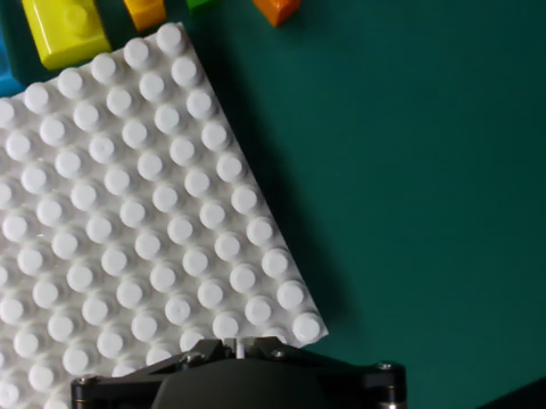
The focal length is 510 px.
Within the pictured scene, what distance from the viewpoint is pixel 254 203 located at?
0.461 metres

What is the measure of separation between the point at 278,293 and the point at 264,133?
0.158 m

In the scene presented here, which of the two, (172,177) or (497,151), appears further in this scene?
(497,151)

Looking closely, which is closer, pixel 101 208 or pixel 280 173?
pixel 101 208

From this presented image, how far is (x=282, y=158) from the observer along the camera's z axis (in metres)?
0.508

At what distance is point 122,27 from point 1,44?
0.110m

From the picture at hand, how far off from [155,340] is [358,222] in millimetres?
225

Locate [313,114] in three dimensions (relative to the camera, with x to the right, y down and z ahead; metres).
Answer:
(0.040, -0.090, 0.514)

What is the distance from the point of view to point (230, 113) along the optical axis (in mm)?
505

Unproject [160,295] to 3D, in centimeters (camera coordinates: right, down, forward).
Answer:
(-10.1, 8.2, 45.5)

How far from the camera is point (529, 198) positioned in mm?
534

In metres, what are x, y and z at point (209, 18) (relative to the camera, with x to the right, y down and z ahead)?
(-0.062, -0.183, 0.507)

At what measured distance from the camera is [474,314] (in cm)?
52.1

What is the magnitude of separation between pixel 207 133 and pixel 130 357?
0.693ft

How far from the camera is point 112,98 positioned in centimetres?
45.4

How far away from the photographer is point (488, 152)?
0.532 meters

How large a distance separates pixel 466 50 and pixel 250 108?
227mm

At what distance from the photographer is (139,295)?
0.449 m

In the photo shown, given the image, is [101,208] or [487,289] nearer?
[101,208]

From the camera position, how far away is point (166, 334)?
45.3 cm

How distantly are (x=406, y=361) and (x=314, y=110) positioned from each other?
0.263 m

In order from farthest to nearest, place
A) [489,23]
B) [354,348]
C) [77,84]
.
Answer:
[489,23] > [354,348] > [77,84]

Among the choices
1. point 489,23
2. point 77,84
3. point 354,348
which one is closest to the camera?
point 77,84
